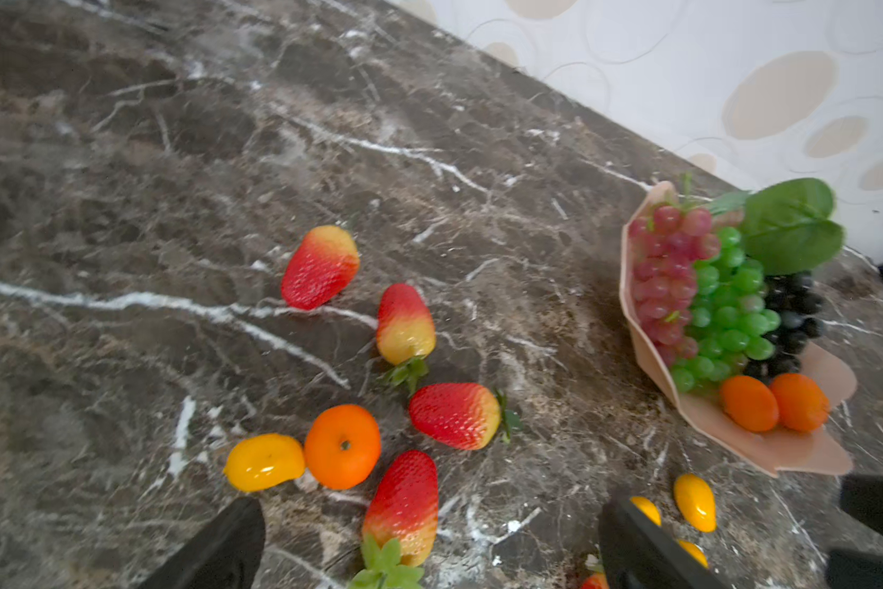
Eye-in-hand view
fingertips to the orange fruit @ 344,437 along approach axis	8.6 centimetres
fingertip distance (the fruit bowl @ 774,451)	33.9 centimetres
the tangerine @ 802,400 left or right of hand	right
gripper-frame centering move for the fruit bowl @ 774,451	27.8 centimetres to the right; 12.9 centimetres down
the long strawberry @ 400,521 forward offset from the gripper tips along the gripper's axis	6.3 centimetres
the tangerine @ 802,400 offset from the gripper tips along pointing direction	16.5 centimetres
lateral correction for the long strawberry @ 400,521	left
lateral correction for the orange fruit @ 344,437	left
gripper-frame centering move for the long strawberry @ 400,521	1.4 centimetres to the left; 8.8 centimetres down
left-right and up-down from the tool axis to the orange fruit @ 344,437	4.5 centimetres to the left; 5.5 centimetres down
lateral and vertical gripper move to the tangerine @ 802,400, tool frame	30.6 centimetres to the right; 9.8 centimetres down
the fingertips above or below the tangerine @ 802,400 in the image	below
